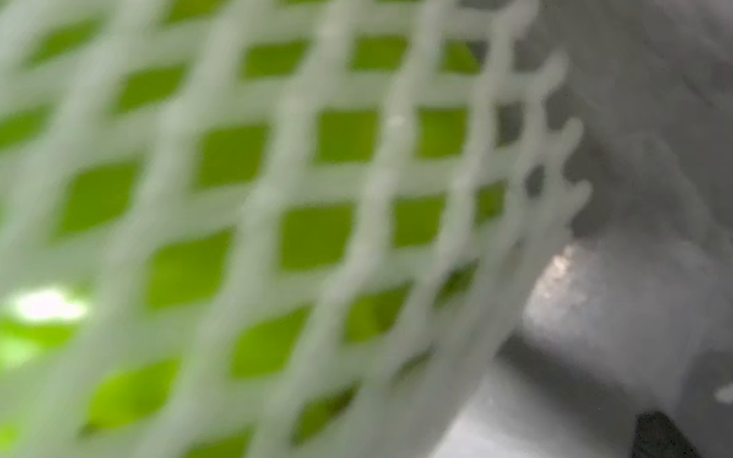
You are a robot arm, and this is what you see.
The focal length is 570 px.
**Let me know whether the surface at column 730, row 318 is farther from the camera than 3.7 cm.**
yes

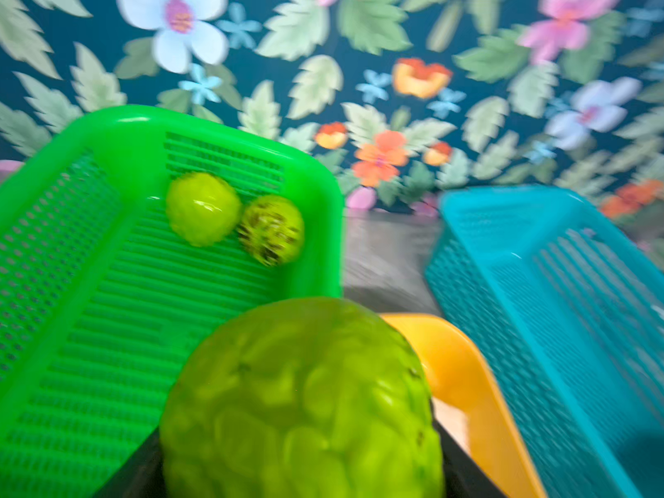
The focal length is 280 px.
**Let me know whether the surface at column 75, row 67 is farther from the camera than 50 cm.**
no

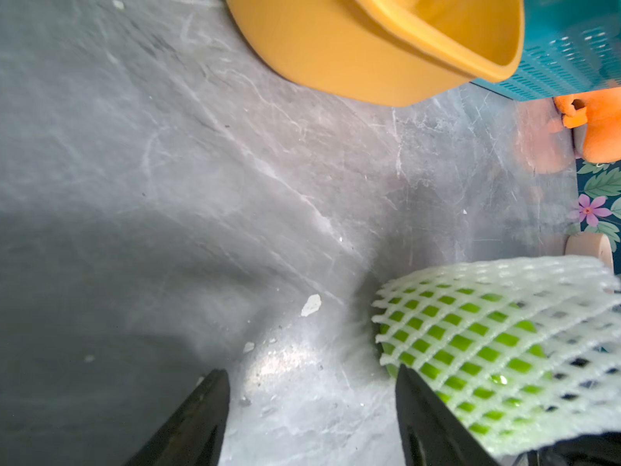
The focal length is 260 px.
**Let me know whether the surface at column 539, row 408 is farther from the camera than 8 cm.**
yes

